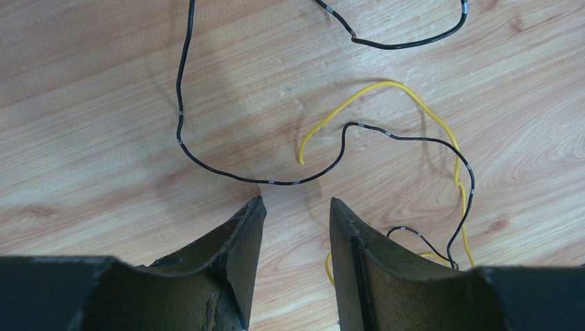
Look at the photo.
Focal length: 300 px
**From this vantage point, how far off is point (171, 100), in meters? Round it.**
0.12 m from the camera.

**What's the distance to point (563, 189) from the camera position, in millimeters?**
Point (563, 189) sits about 209 mm away.

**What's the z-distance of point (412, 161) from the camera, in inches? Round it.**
Roughly 6 in.

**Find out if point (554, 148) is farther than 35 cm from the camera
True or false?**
False.

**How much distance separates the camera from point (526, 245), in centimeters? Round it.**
Somewhere near 24 cm.

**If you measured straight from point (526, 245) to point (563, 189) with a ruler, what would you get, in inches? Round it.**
Straight line: 2 in.

